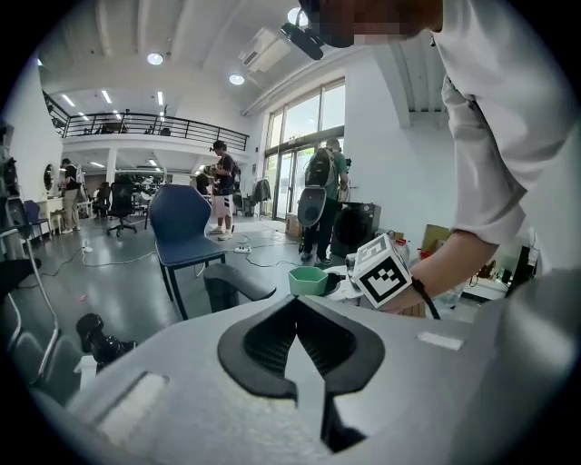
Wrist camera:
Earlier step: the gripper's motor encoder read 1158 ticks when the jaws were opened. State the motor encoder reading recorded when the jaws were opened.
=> 1158 ticks
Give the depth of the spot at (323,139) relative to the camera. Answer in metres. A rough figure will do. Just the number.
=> 3.2
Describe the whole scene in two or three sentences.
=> A black gripper points over a pale surface in a bright, high-ceilinged room with a railed upper level. A person in a white top leans in from the right, with a cube bearing a black-and-white marker near their hand and a green container close by. Chairs and several other people are in the background.
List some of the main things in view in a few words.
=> Green container, marker cube, chairs, people, windows, railing
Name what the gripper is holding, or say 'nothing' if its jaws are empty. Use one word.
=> Nothing
